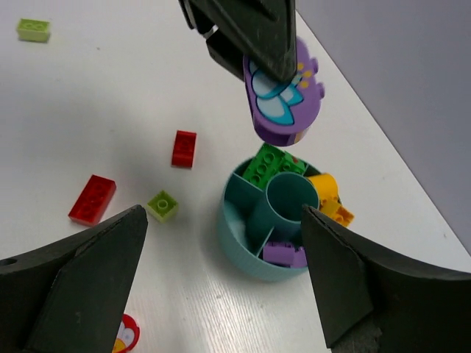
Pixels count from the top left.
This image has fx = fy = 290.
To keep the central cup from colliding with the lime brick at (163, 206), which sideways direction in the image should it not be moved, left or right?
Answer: left
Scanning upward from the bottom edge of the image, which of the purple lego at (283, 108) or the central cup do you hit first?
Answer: the central cup
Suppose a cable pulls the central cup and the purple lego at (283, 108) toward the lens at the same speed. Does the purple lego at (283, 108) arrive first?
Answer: yes
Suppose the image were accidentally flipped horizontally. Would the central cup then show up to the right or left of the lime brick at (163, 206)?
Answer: left
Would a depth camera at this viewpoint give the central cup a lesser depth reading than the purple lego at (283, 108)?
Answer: no
